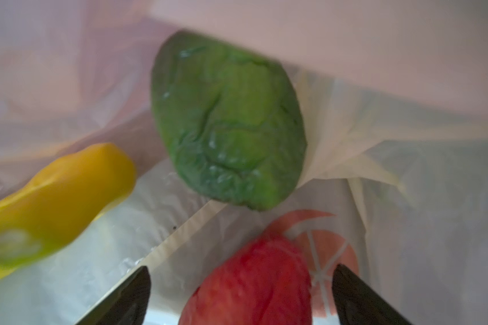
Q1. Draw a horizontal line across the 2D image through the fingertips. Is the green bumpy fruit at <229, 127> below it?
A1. no

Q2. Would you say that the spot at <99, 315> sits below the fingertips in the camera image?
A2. yes

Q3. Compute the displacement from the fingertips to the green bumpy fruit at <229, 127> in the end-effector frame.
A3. left 0.2 cm, up 7.0 cm and forward 0.1 cm

